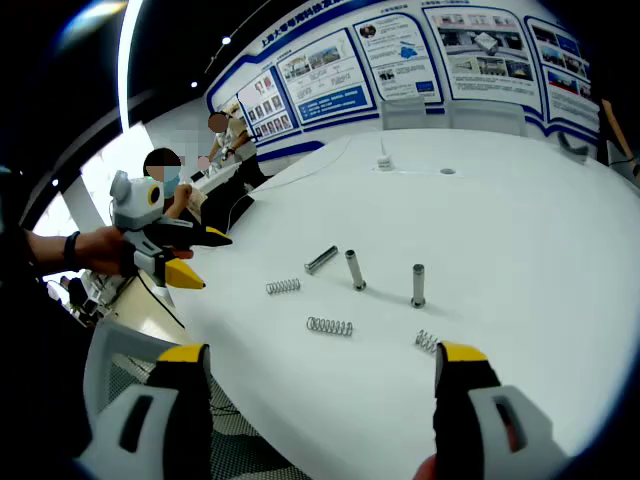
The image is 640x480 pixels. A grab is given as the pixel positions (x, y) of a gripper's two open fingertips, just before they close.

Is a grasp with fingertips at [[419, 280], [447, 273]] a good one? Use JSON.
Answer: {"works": false, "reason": "finger_hits_object"}

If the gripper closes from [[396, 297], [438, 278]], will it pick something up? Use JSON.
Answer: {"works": true}

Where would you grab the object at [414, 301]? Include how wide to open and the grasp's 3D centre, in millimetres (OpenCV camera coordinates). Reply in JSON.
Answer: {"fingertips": [[407, 293], [429, 283]], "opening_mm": 27, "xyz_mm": [98, 42, 200]}

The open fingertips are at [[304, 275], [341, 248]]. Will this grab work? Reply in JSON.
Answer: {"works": true}

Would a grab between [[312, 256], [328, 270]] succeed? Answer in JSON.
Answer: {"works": true}

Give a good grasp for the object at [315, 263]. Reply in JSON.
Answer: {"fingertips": [[302, 273], [341, 248]]}

